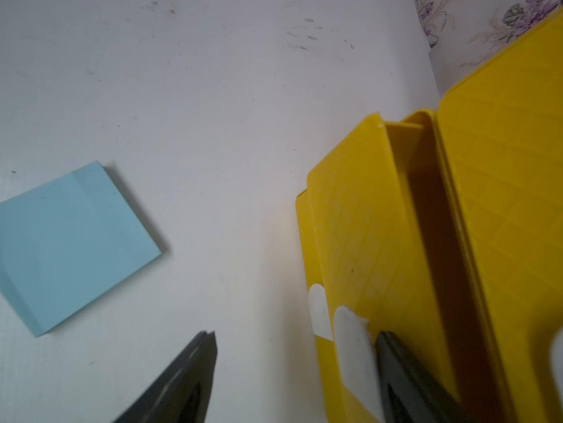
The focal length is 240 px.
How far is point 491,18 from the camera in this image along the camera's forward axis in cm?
35.5

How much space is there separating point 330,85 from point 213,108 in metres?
0.152

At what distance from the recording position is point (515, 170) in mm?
76

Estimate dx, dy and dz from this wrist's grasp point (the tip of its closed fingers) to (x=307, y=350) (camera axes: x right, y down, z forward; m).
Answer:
(0.020, 0.063, 0.112)

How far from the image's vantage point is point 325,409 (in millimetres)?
202

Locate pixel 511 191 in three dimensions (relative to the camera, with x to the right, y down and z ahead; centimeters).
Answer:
(7.8, -0.6, 7.8)

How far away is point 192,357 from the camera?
7.9 centimetres

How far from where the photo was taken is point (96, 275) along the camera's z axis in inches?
6.42

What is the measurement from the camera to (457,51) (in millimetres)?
399

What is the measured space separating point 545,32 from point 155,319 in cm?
23.4

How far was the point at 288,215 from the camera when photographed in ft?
0.753

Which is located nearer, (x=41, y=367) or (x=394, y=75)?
(x=41, y=367)

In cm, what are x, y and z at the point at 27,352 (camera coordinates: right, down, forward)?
(-15.1, 7.8, 14.6)

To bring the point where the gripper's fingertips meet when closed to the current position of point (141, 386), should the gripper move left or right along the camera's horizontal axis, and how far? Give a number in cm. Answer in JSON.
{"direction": "left", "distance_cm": 9.7}

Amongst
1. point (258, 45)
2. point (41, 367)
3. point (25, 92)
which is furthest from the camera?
point (258, 45)

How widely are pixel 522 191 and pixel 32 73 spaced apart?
29.3cm

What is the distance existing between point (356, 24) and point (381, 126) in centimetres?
33.2

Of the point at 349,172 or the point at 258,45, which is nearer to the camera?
the point at 349,172

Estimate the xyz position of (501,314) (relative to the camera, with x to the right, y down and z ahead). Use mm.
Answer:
(79, 34, 82)

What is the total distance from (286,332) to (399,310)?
13.8 centimetres

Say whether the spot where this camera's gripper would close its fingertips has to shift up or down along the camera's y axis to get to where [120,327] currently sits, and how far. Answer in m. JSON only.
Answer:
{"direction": "down", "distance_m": 0.023}

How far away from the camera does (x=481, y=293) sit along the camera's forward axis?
0.288 feet

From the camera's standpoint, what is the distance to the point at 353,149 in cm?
11.2

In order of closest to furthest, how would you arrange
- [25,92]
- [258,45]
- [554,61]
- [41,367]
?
[554,61] → [41,367] → [25,92] → [258,45]

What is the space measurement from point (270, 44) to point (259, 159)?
0.135m

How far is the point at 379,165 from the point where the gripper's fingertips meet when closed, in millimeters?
78

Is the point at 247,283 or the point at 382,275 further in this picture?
the point at 247,283
